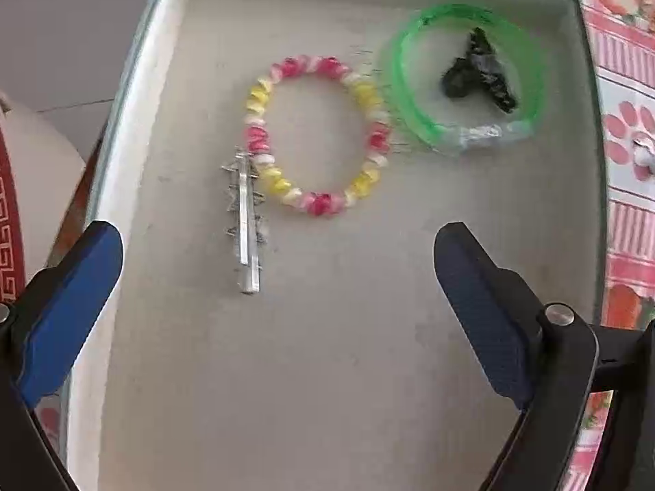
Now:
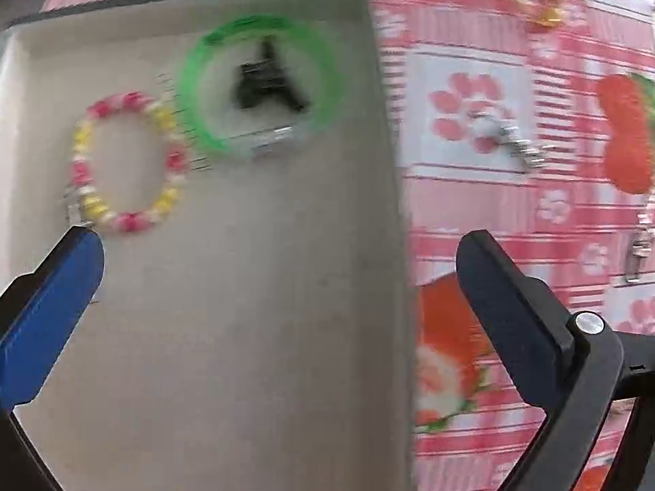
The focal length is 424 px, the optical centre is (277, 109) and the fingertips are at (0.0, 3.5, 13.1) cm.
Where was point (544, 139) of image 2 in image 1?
out of view
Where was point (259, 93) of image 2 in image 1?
[470, 85]
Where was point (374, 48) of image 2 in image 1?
[589, 64]
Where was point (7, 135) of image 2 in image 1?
[156, 77]
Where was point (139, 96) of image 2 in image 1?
[338, 63]
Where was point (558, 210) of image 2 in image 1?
out of view
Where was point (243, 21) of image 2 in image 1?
[454, 7]
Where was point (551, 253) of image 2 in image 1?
out of view
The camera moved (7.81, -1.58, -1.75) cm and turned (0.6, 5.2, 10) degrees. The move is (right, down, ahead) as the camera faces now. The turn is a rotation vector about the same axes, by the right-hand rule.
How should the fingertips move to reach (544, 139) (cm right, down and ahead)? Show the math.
Same point in image 1: out of view, so can't triangulate
Estimated depth ≈ 19.6 cm
Right of the camera ≈ 14.5 cm
Down from the camera ≈ 1.6 cm
Offset = (right, down, depth) - fingertips = (14.5, 1.6, 19.6) - (0.0, 3.5, 13.1) = (14.5, -1.9, 6.5) cm
Between the fingers? no
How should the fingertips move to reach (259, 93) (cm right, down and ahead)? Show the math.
Same point in image 1: (470, 85)
Lens distortion: too large to triangulate
Estimated depth ≈ 20.3 cm
Right of the camera = (x - centre x) * depth / focal length = (259 - 277) * 20.3 / 424 = -0.9 cm
Down from the camera = (y - centre y) * depth / focal length = (93 - 109) * 20.3 / 424 = -0.8 cm
Offset = (right, down, depth) - fingertips = (-0.9, -0.8, 20.3) - (0.0, 3.5, 13.1) = (-0.9, -4.3, 7.2) cm
Between the fingers? no
